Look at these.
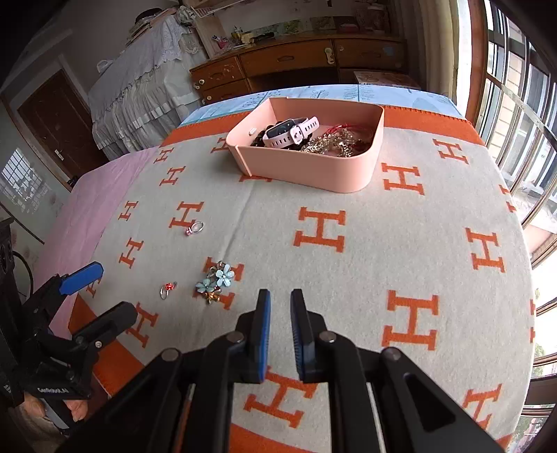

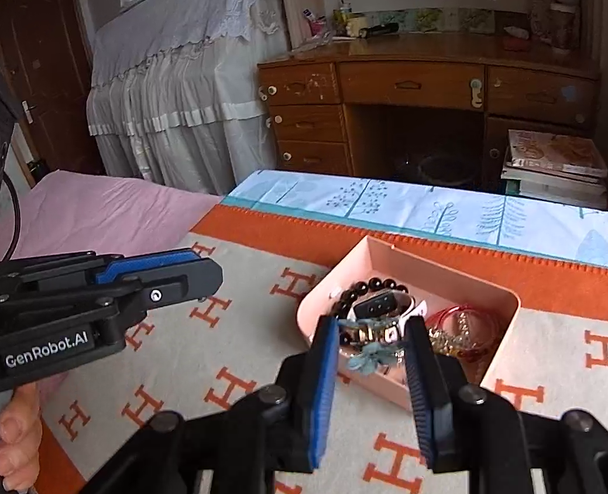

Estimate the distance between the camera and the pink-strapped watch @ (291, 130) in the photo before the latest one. around 21.2 centimetres
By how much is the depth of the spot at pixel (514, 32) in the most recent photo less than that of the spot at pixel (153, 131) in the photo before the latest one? 24.3 centimetres
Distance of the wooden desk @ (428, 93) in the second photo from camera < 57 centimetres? no
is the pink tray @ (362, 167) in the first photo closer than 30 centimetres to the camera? yes
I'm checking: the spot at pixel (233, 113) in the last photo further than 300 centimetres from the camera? no
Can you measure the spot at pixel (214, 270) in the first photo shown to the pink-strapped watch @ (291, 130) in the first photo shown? around 16.6 centimetres
